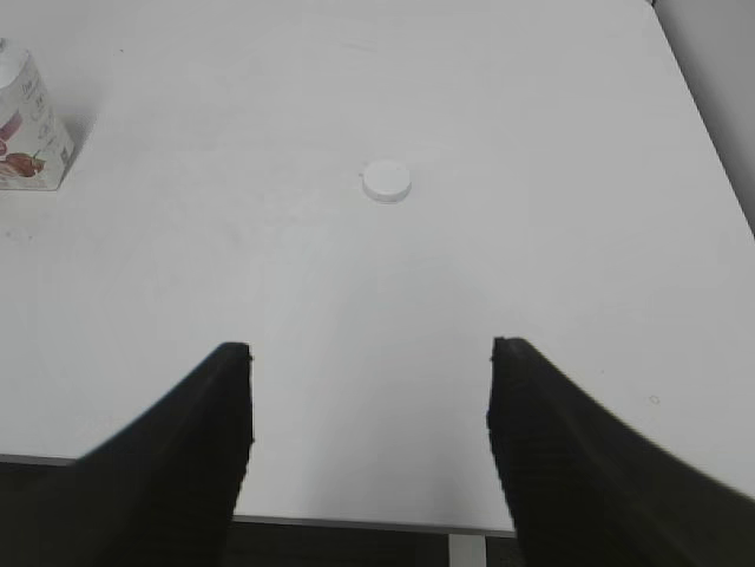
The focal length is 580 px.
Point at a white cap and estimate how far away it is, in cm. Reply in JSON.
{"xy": [386, 177], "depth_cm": 47.2}
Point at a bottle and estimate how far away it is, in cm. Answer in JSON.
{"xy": [35, 141], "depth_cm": 41.3}
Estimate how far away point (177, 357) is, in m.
0.370
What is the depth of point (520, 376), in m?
0.101
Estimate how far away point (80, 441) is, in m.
0.335
